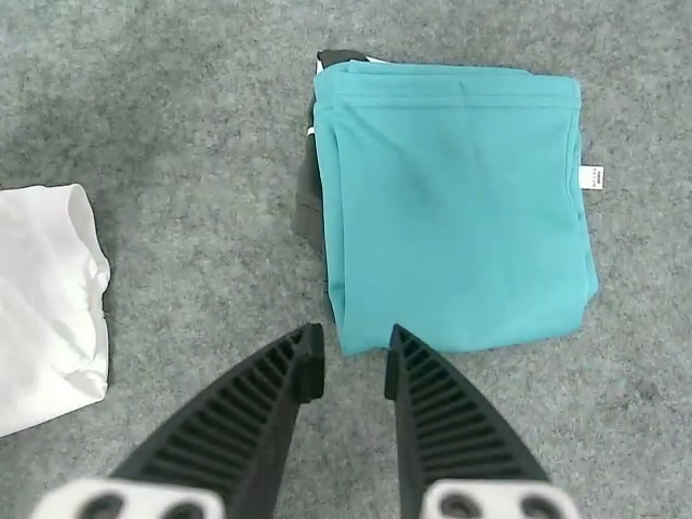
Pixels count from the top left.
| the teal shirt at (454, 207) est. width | 0.151 meters |
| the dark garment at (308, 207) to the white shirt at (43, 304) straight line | 0.166 meters |
